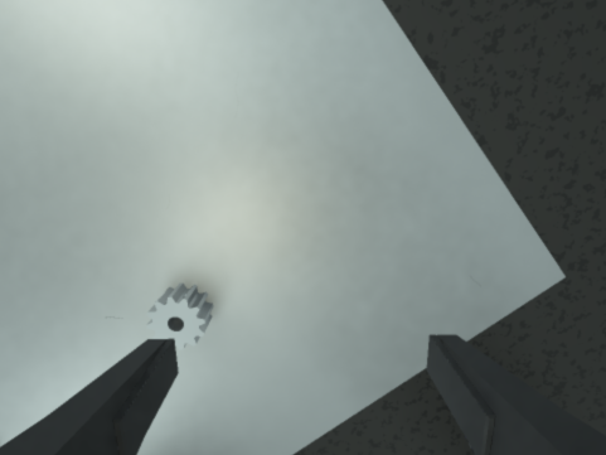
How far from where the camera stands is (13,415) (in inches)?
8.90

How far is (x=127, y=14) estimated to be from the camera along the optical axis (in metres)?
0.165

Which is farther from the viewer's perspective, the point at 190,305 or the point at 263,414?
the point at 263,414

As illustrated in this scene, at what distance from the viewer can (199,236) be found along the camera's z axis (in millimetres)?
196

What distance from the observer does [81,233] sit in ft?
0.635

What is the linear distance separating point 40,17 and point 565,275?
33.3cm

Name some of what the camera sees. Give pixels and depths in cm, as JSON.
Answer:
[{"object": "gear", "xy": [183, 308], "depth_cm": 18.6}]

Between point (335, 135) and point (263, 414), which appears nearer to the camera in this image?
point (335, 135)

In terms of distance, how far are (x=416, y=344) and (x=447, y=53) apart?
175mm

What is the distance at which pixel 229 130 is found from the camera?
0.592 feet

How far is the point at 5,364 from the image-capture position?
216 millimetres

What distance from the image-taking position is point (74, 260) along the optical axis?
0.198 m

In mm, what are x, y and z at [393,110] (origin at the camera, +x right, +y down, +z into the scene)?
(50, -65, 180)

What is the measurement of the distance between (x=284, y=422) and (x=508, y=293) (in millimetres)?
175

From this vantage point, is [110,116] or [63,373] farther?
[63,373]

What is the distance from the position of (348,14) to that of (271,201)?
4.16 inches

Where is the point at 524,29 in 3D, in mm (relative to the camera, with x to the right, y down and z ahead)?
(115, -103, 172)

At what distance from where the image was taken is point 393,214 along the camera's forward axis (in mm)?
195
